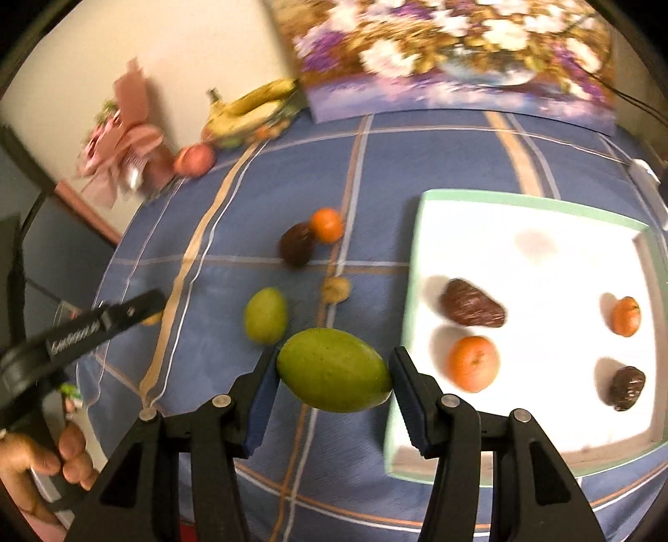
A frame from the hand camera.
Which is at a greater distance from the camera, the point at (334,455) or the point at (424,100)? point at (424,100)
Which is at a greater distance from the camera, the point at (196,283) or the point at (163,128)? point at (163,128)
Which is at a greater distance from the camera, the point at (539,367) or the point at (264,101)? point at (264,101)
